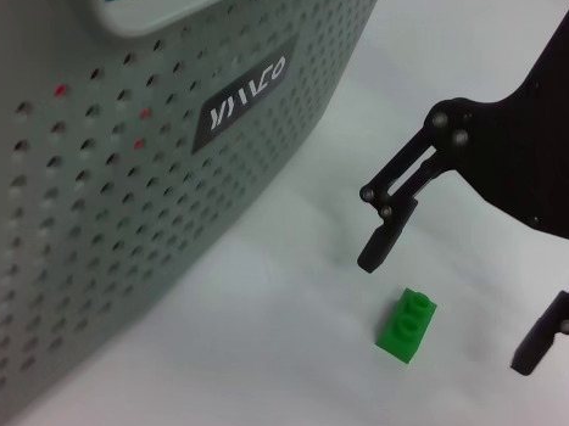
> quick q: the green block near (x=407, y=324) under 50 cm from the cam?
Yes
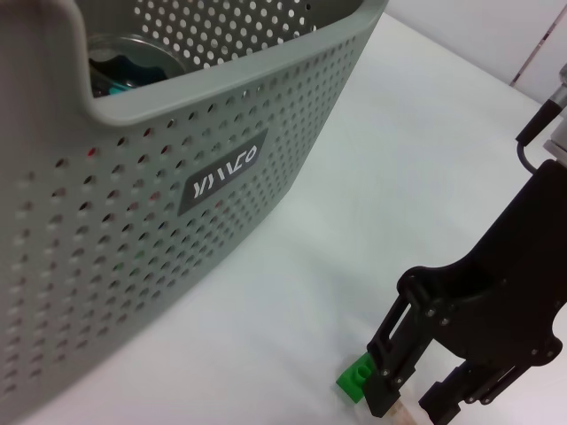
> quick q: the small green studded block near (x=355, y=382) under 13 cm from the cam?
No
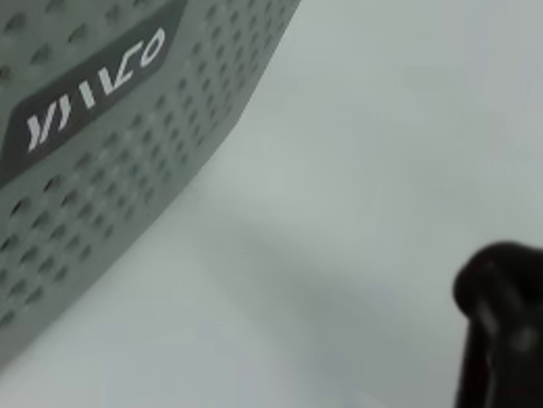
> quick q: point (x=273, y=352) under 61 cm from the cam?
Yes
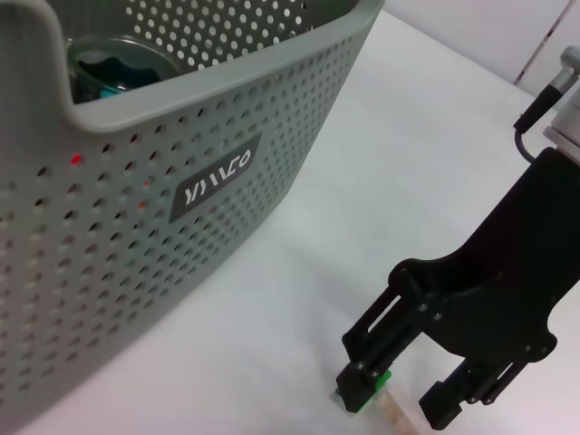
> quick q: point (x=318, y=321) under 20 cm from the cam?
No
